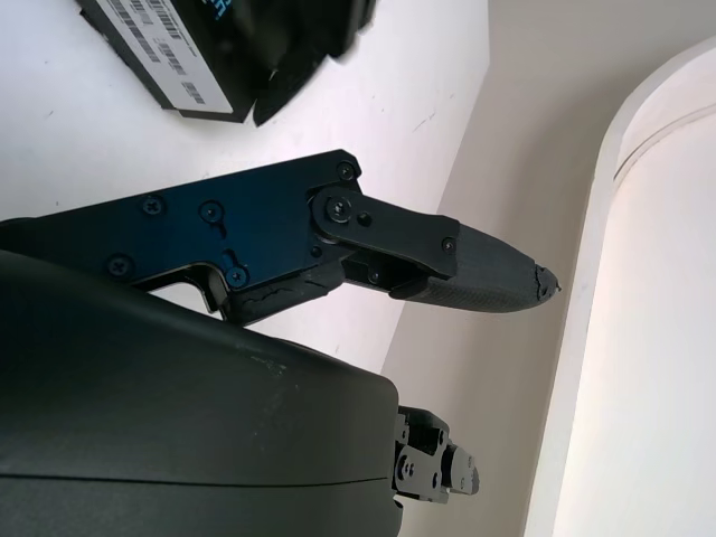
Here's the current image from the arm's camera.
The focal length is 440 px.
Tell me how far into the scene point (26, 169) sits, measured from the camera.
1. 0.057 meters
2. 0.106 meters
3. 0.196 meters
3
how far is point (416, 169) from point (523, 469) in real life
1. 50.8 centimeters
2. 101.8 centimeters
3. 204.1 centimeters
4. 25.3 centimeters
1
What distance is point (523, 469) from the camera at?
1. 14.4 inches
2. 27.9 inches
2
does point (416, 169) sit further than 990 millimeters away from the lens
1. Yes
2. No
2
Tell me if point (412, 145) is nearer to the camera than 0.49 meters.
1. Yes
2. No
2
